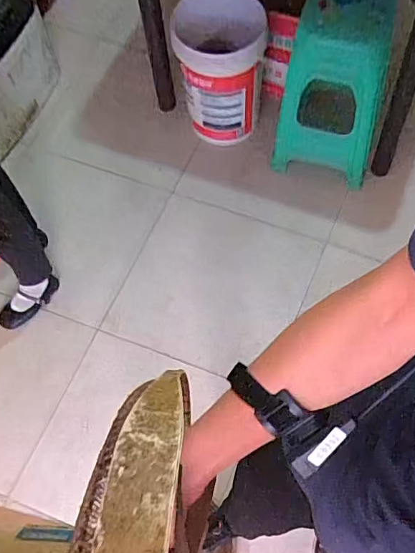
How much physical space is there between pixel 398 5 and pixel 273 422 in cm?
129.9

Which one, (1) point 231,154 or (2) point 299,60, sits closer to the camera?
(2) point 299,60

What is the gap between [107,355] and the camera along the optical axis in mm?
1508

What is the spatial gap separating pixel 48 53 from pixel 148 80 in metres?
0.484

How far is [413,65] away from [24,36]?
1.265 m

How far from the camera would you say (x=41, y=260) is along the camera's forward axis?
1.557m

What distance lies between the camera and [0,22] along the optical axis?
1.877m

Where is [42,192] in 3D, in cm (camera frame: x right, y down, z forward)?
(-54.4, -23.2, 181.3)

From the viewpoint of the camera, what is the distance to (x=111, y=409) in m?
1.394

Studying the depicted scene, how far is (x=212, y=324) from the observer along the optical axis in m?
1.574

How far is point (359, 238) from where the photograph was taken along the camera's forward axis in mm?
1659

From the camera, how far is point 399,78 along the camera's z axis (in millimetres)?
1580

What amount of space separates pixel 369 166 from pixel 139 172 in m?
0.812

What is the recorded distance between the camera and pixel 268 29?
1698 millimetres

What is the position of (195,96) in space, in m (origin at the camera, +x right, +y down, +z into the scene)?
(-0.022, -0.523, 1.767)

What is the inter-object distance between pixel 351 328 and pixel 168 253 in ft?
4.376

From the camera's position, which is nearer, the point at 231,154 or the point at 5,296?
the point at 5,296

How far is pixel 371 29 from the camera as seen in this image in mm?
1406

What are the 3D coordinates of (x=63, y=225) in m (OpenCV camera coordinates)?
(-0.474, -0.126, 1.774)

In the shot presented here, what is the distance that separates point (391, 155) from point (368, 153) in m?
0.118
